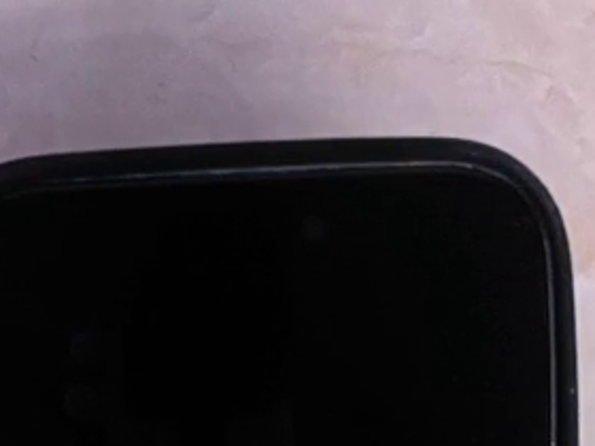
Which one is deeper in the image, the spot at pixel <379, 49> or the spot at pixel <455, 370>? The spot at pixel <379, 49>
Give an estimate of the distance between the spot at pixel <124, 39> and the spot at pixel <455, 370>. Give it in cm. 7.7 cm
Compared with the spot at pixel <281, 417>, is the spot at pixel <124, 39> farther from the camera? Yes
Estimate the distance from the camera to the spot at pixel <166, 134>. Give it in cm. 11.9 cm
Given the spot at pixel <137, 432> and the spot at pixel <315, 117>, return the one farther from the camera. The spot at pixel <315, 117>
